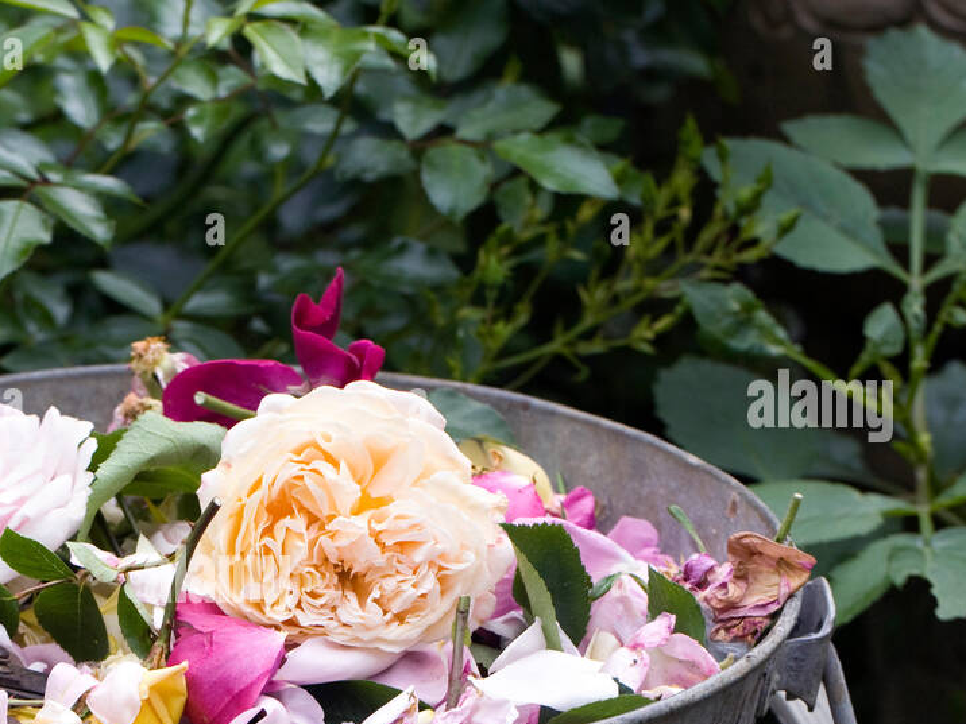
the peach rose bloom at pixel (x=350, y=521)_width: 8.1 cm
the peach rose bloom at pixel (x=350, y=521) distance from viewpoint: 66.4 cm
